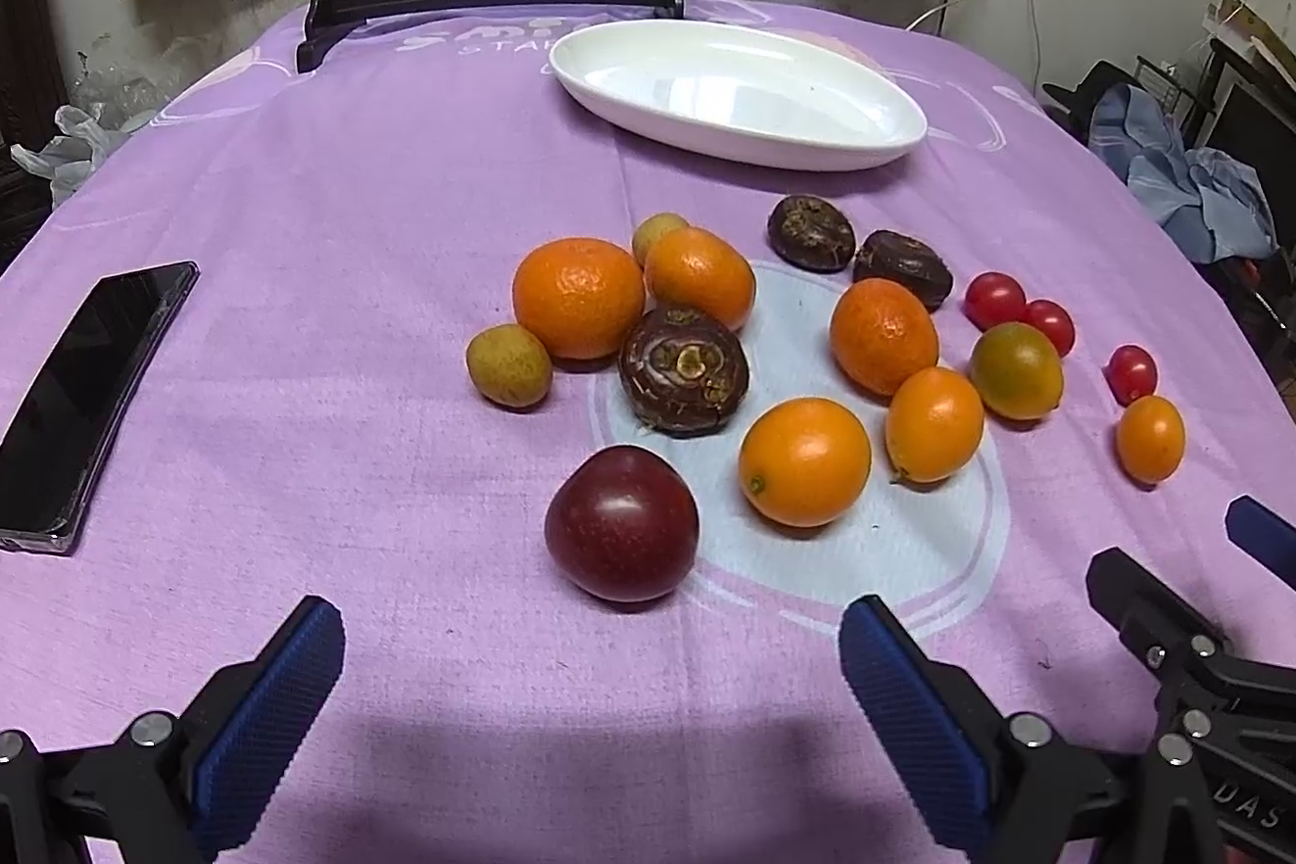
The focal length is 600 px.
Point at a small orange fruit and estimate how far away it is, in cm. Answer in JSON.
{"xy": [806, 451], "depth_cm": 15.5}
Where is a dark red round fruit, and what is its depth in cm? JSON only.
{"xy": [622, 526], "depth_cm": 14.0}
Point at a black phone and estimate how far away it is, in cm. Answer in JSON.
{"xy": [110, 327], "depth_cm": 21.7}
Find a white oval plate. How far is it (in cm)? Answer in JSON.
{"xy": [731, 93], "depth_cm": 37.3}
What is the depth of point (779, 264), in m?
0.255
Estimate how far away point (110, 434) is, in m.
0.184
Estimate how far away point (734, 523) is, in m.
0.175
